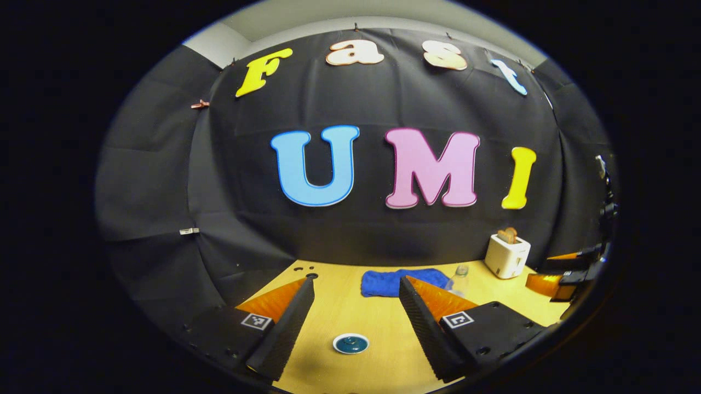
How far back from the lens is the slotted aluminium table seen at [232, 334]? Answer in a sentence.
The camera can't see the slotted aluminium table from here.

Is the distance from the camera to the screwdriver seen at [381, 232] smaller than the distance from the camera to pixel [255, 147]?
I can't spot any screwdriver.

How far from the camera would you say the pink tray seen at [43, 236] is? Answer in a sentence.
The camera can't see the pink tray from here.

